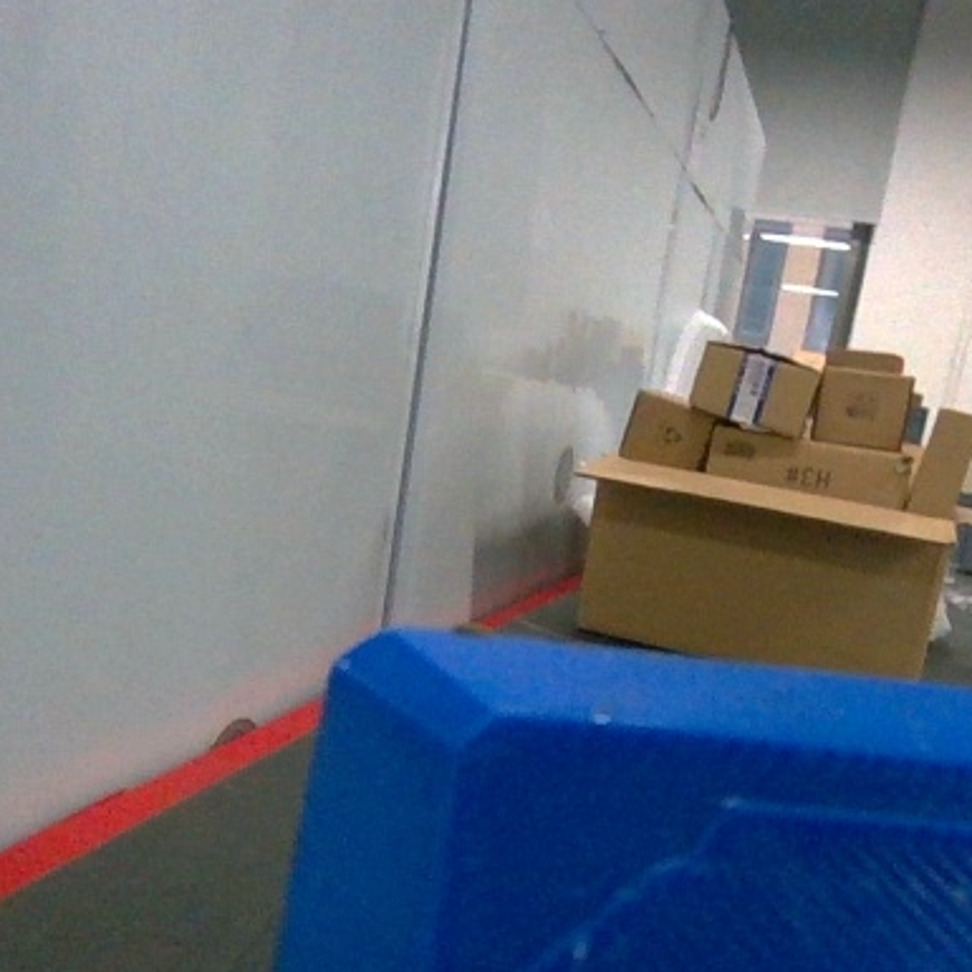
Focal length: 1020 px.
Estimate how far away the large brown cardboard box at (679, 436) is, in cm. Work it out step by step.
Physical span ≈ 12.4 cm
Edge pixels: (629, 420), (708, 446)
Span in the image = √((708 - 629)² + (446 - 420)²) = 83 px
Depth = focal length × physical span / span in the image = 1020 × 12.4 / 83 = 152.4 cm
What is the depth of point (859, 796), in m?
0.075
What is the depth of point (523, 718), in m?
0.070
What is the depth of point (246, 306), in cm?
84.0
